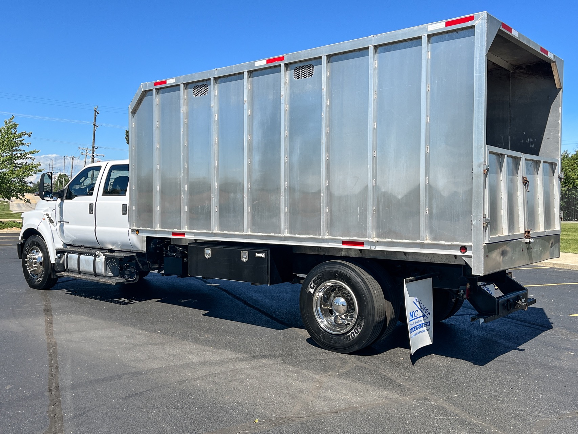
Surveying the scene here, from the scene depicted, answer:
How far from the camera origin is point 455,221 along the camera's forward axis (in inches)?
202

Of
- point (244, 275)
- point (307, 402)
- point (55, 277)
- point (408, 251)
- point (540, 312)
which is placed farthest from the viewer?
point (55, 277)

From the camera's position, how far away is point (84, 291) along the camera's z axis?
33.0 feet

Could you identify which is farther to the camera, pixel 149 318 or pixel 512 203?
pixel 149 318

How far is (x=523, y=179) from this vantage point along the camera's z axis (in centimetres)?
586

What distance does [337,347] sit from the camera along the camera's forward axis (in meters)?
5.96

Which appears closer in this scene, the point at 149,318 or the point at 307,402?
the point at 307,402

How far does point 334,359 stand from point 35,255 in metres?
7.05

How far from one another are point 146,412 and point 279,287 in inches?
246

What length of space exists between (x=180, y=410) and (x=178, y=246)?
4.06 metres

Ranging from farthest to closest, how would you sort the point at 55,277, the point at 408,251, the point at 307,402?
the point at 55,277 → the point at 408,251 → the point at 307,402

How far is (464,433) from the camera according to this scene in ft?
12.7

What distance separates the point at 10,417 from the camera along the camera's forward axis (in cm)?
418

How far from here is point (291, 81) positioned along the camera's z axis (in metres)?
6.34

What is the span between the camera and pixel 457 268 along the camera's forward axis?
5.64 meters

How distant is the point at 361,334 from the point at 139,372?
95.3 inches

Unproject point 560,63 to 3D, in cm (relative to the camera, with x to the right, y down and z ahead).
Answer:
(348, -197, 652)

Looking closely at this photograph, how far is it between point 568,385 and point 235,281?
7549 mm

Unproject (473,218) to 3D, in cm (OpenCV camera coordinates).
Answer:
(181, 1, 500)

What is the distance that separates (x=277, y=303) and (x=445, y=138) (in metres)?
4.68

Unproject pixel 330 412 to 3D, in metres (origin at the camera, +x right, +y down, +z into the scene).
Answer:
(0.35, 1.64, 4.26)

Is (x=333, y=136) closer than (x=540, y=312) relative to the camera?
Yes

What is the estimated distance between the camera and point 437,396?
465 centimetres
